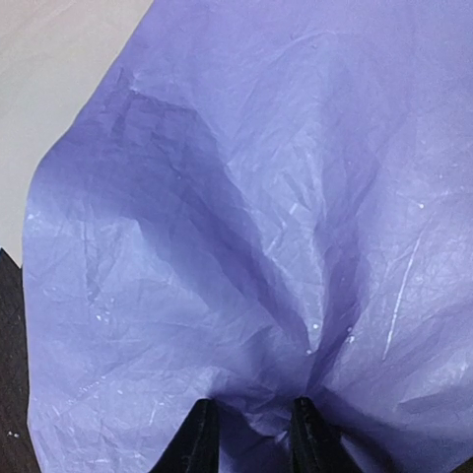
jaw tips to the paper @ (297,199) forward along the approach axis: 30 millimeters
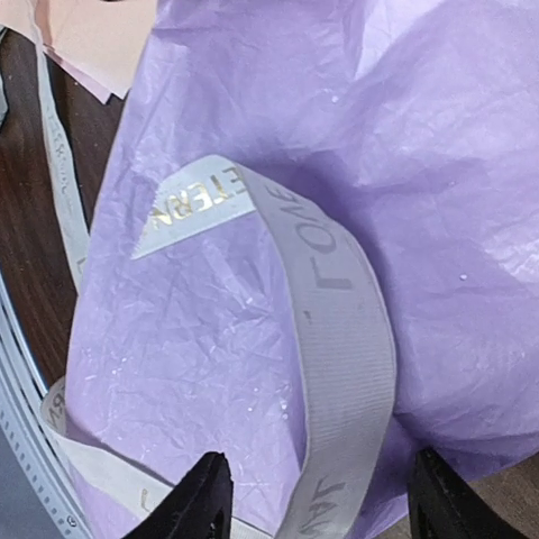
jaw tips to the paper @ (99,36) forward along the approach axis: 164 millimeters
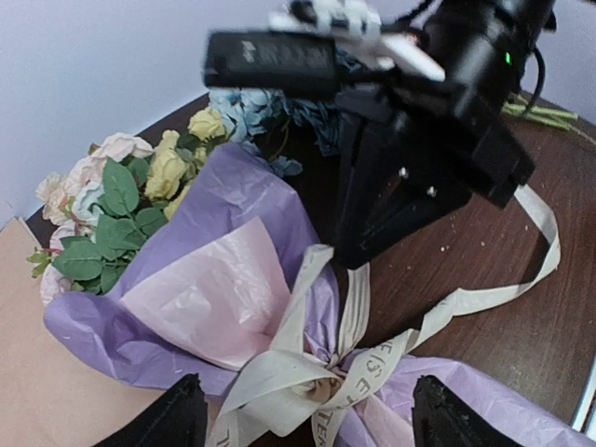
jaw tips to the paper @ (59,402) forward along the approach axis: 53 millimeters
